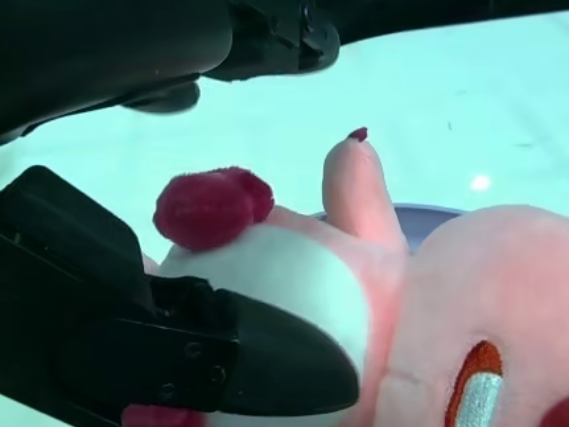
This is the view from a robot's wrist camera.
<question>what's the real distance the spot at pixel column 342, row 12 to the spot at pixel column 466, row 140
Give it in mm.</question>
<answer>417 mm</answer>
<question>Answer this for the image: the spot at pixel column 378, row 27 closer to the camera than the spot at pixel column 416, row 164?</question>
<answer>no</answer>
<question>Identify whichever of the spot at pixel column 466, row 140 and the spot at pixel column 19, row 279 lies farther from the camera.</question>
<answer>the spot at pixel column 466, row 140</answer>
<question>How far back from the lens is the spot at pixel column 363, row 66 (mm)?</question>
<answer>436 mm</answer>
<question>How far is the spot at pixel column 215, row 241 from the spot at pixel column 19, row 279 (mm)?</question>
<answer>75 mm</answer>
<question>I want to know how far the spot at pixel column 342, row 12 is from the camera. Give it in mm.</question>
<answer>702 mm</answer>
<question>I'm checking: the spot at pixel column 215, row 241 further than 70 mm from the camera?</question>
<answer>yes</answer>
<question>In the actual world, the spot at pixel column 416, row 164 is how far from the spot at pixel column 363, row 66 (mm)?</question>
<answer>137 mm</answer>
